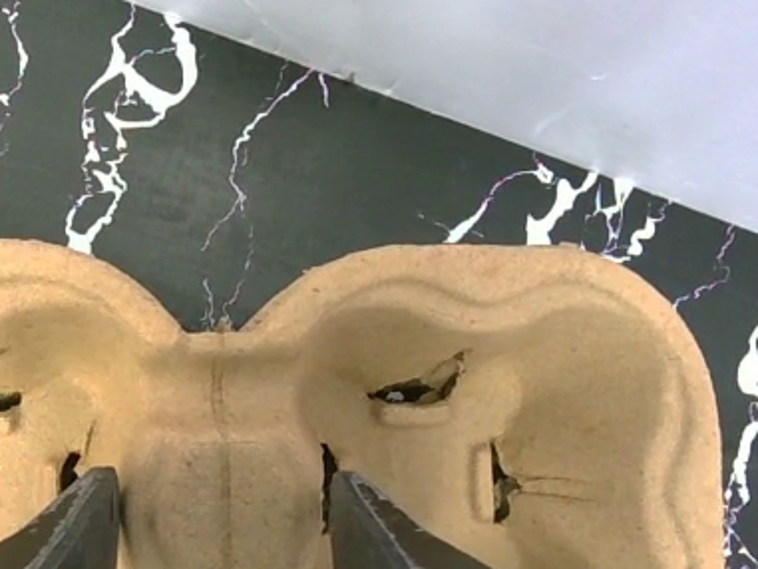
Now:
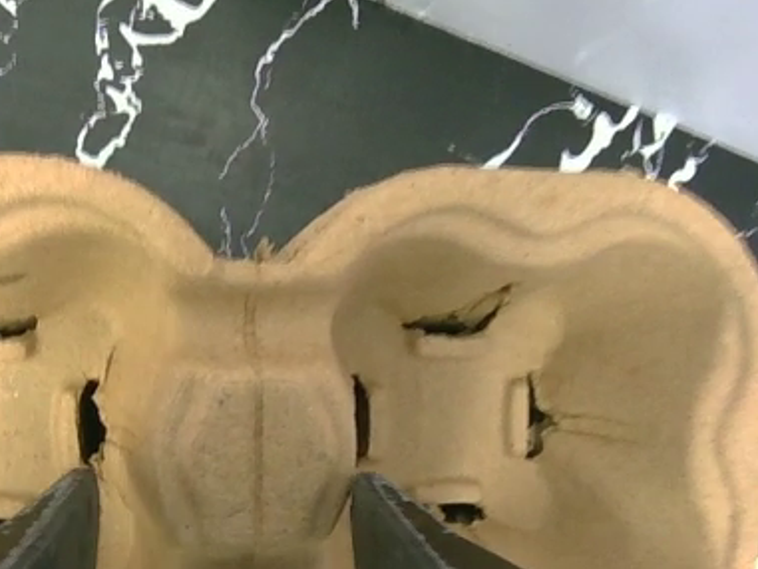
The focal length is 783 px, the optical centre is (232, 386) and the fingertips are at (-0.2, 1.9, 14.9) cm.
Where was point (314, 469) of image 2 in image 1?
[280, 527]
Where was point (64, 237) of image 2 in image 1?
[42, 313]
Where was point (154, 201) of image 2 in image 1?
[123, 278]
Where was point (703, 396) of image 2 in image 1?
[652, 452]
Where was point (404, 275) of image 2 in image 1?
[363, 344]
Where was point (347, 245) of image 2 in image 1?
[303, 315]
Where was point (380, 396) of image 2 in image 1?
[349, 463]
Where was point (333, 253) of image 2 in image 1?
[291, 322]
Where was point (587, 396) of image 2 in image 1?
[547, 458]
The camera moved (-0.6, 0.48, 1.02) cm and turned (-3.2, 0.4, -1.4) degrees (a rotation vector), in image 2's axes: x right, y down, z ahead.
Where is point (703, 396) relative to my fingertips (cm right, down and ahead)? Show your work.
Match in image 1: (652, 452)
Lens distortion: small
With the camera's turn undone = (652, 452) rotated by (3.2, -0.4, 1.4) degrees = (642, 418)
Shift in x = 642 - 703 = -61 px
Pixels from centre = 642 - 232 = 410 px
Depth = (focal length × move right - pixels from centre × move ahead) / shift = (783 × (-0.6) - 410 × 1.02) / (-61) = (-469.8 - 418.2) / (-61) = -888 / (-61) = 14.6 cm
Right of the camera = (x - centre x) × depth / focal length = (703 - 232) × 14.6 / 783 = 8.8 cm
Down from the camera = (y - centre y) × depth / focal length = (396 - 386) × 14.6 / 783 = 0.2 cm
From the fingertips = (right, down, depth) - fingertips = (8.8, 0.2, 14.6) - (-0.2, 1.9, 14.9) = (9.0, -1.7, -0.3) cm
Between the fingers? no
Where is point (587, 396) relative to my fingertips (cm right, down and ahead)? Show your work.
Match in image 1: (547, 458)
Lens distortion: small
With the camera's turn undone = (547, 458) rotated by (3.2, -0.4, 1.4) degrees = (538, 421)
Shift in x = 538 - 587 = -49 px
Pixels from centre = 538 - 232 = 306 px
Depth = (focal length × move right - pixels from centre × move ahead) / shift = (783 × (-0.6) - 306 × 1.02) / (-49) = (-469.8 - 312.12) / (-49) = -781.92 / (-49) = 16.0 cm
Right of the camera = (x - centre x) × depth / focal length = (587 - 232) × 16.0 / 783 = 7.3 cm
Down from the camera = (y - centre y) × depth / focal length = (396 - 386) × 16.0 / 783 = 0.2 cm
From the fingertips = (right, down, depth) - fingertips = (7.3, 0.2, 16.0) - (-0.2, 1.9, 14.9) = (7.5, -1.7, 1.1) cm
Between the fingers? no
